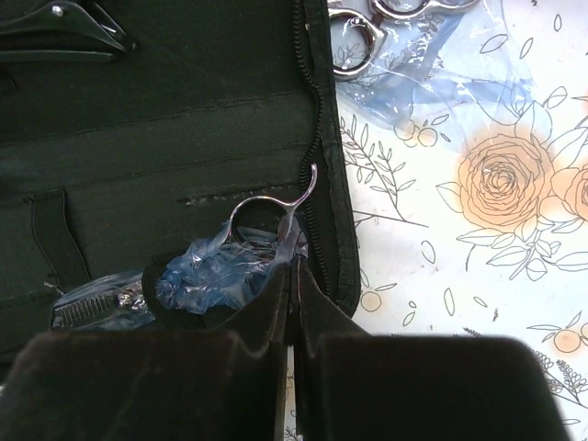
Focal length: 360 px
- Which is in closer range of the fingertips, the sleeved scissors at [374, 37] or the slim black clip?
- the sleeved scissors
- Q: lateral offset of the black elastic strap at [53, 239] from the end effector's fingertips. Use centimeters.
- left 10.6 cm
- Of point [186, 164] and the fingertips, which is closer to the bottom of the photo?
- the fingertips
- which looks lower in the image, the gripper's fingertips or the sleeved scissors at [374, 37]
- the gripper's fingertips
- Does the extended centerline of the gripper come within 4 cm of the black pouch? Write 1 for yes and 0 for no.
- 0
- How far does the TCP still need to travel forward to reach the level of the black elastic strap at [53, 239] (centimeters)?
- roughly 1.6 cm
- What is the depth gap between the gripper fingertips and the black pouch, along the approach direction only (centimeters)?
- roughly 4.1 cm
